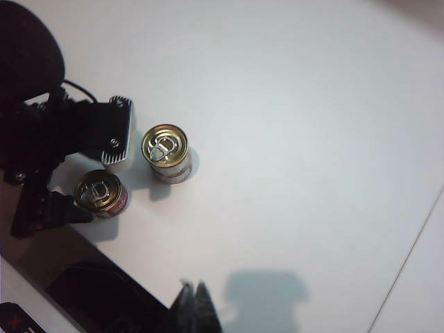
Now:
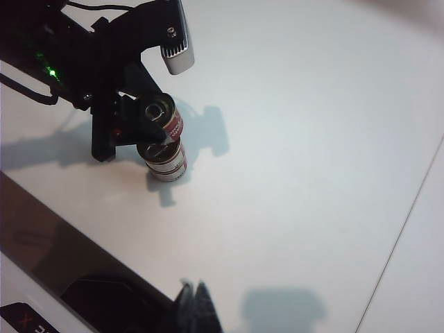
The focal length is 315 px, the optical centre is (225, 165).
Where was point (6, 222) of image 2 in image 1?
out of view
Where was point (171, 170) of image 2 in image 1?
[175, 173]
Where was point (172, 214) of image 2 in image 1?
[173, 218]
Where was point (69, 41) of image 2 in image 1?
moved
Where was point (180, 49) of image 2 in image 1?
moved
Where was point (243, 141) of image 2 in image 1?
[252, 145]
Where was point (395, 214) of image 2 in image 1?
[406, 232]
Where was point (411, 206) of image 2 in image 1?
[422, 225]
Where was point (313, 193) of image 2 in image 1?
[323, 205]
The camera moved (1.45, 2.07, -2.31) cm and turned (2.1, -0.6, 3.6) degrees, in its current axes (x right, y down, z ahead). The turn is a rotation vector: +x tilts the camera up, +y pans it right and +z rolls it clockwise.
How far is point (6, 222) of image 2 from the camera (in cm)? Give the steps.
Same point in image 1: out of view, so can't triangulate
Depth by eye ≈ 42.2 cm
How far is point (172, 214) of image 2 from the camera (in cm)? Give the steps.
Same point in image 1: (173, 218)
Lens distortion: small
With the camera's turn undone = (173, 218) rotated by (-2.1, 0.6, -3.6) degrees = (180, 233)
Parallax in y = 233 − 214 = 19 px
Pixels from centre = 233 − 165 = 68 px
Depth = (focal length × move down − pixels from centre × move ahead) / parallax = (315 × 2.07 − 68 × (-2.31)) / 19 = (652.05 − (-157.08)) / 19 = 809.13 / 19 = 42.6 cm
